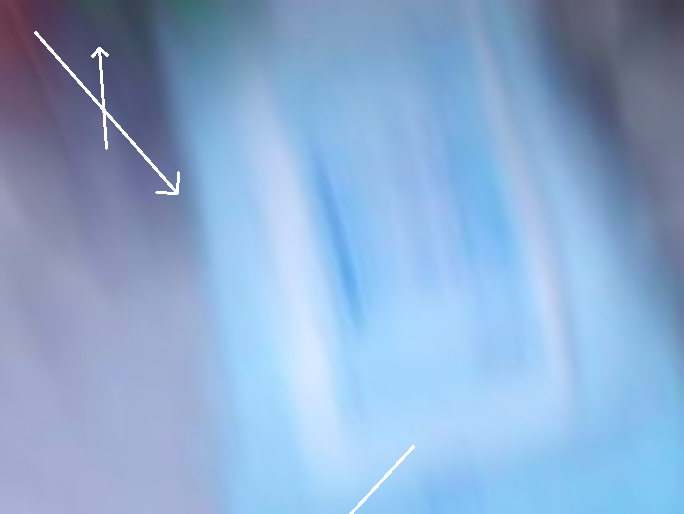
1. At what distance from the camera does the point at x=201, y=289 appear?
40.9 centimetres
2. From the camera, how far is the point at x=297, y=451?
30.9 centimetres
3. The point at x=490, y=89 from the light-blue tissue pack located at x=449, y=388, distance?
10.6 centimetres
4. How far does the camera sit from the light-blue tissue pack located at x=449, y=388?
30.3 centimetres
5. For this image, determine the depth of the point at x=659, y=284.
34.4 centimetres
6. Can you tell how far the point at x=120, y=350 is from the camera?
40.5 centimetres
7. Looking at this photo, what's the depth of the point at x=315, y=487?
30.0 centimetres
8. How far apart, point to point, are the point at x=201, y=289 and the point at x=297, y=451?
11.4 centimetres
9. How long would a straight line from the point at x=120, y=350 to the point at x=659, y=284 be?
18.4 centimetres
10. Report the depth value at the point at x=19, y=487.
38.2 centimetres
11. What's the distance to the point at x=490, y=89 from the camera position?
36.0 centimetres
